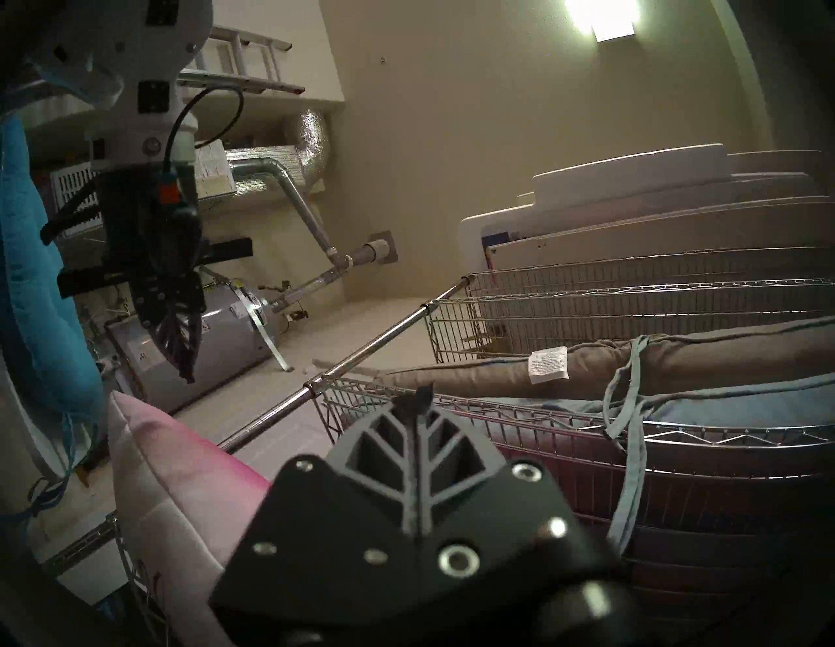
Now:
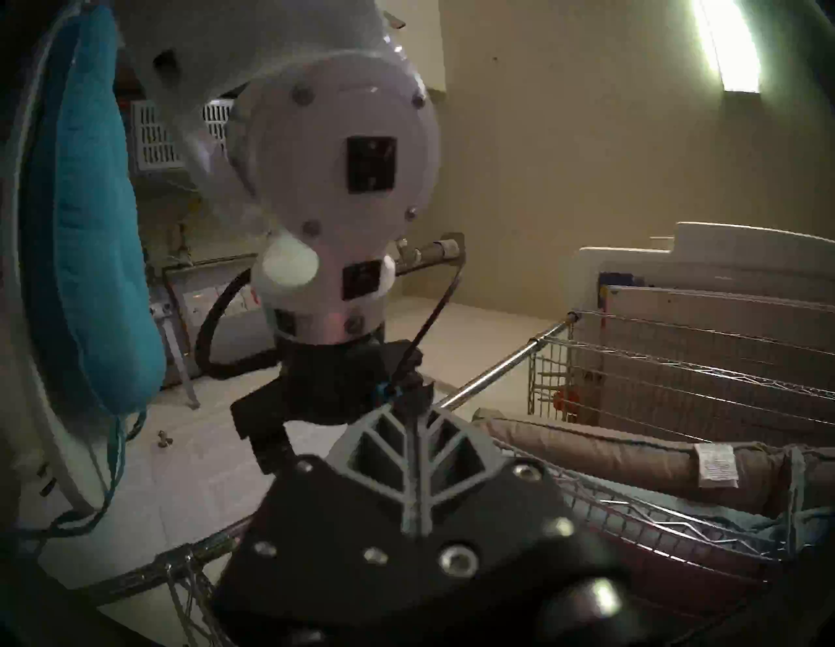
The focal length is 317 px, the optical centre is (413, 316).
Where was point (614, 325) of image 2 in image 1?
[501, 279]
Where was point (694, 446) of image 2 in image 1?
[533, 353]
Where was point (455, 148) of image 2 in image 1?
[363, 153]
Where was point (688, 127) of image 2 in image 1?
[567, 86]
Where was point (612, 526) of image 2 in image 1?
hidden
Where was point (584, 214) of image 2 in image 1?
[489, 190]
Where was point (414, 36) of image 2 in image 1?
[303, 56]
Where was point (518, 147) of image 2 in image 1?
[419, 141]
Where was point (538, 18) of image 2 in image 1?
[414, 15]
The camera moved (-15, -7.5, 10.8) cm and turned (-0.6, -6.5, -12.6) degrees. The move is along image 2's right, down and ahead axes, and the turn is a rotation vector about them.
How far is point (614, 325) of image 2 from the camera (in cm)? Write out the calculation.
Match in image 1: (501, 279)
Lens distortion: too large to triangulate
Estimated depth: about 82.1 cm
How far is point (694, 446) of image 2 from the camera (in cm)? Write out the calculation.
Match in image 1: (533, 353)
Lens distortion: too large to triangulate
Estimated depth: about 34.7 cm
